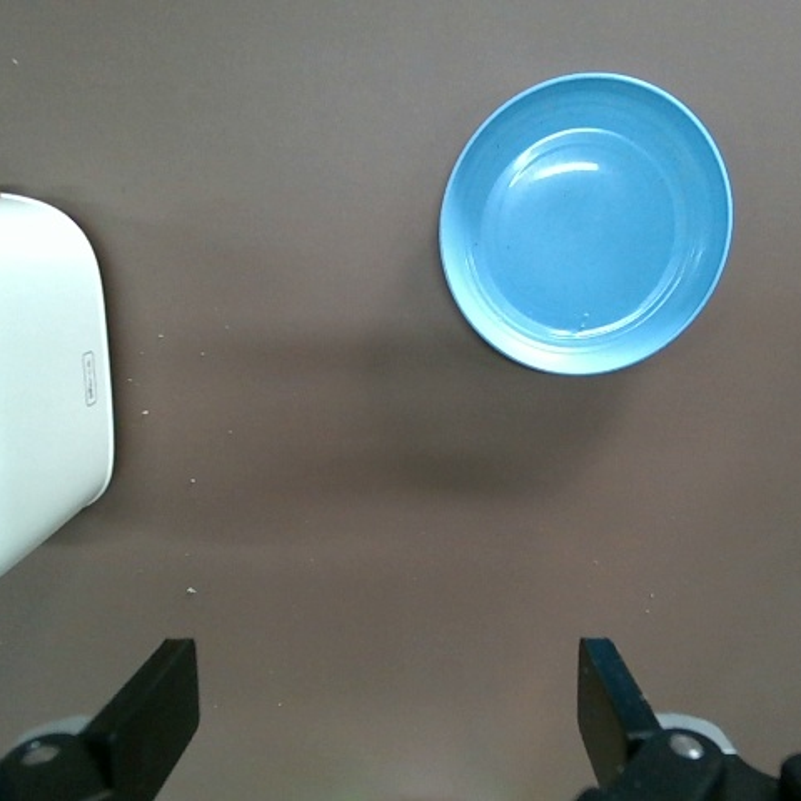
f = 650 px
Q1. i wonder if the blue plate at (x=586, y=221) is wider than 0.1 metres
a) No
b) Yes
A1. b

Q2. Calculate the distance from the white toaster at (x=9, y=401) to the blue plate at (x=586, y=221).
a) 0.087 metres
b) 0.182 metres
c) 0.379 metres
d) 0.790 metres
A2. c

